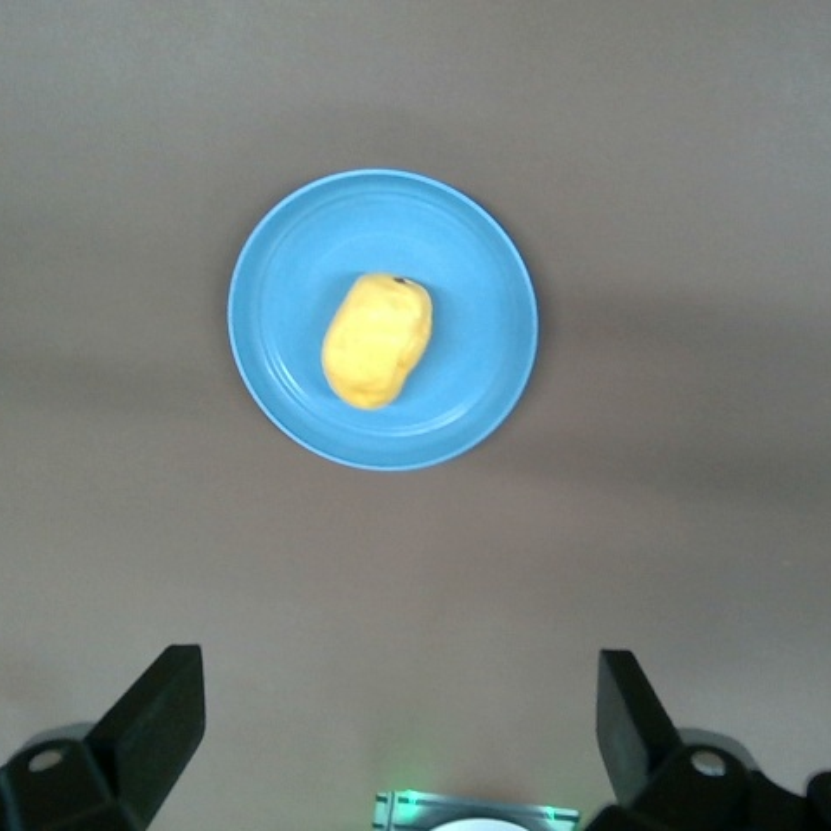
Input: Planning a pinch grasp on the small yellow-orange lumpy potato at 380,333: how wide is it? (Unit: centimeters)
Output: 6 cm.
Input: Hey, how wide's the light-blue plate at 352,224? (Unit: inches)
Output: 8 in.
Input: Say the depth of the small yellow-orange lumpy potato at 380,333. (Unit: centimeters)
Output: 40 cm.
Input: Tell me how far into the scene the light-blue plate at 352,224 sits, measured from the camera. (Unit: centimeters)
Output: 43 cm.
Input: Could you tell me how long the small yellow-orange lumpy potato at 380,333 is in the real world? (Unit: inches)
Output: 3 in.
